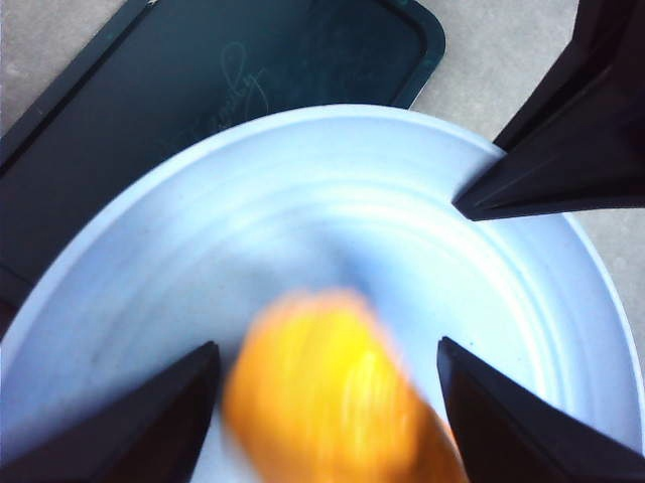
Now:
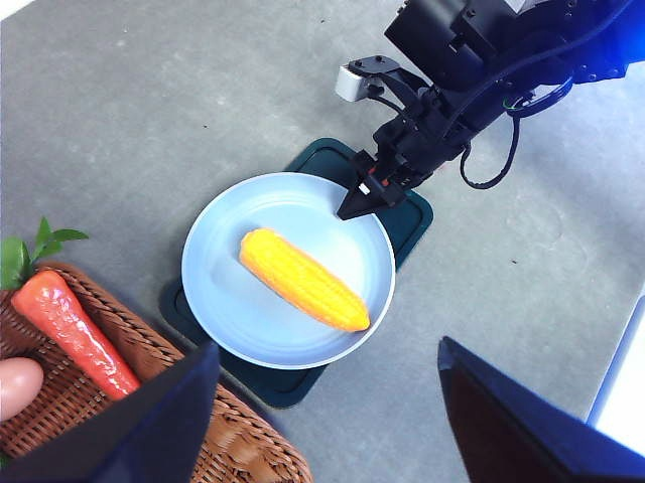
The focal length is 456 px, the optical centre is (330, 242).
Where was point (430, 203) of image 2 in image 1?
[439, 19]
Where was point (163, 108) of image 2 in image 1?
out of view
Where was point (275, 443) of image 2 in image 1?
out of view
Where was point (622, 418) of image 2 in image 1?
out of view
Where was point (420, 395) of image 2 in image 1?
hidden
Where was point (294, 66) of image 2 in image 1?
out of view
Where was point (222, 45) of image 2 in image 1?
out of view
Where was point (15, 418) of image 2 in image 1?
out of view
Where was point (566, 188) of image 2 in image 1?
out of view
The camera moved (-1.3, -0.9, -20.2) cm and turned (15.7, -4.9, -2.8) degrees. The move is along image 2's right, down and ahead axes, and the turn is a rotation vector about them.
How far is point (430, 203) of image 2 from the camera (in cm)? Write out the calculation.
In image 1: (439, 19)
Lens distortion: small
Corrected for the turn = (439, 19) rotated by (-15.7, 4.9, 2.8) degrees = (477, 161)
Parallax in x = 477 - 430 = 47 px
Pixels from centre = 477 - 330 = 147 px
Depth = (focal length * move right - pixels from centre * move ahead) / parallax = (456 * (-1.3) - 147 * (-20.2)) / 47 = (-592.8 - (-2969.4)) / 47 = 2376.6 / 47 = 50.6 cm
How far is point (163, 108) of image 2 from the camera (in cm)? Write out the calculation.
In image 1: out of view, so can't triangulate
Depth ≈ 53.3 cm
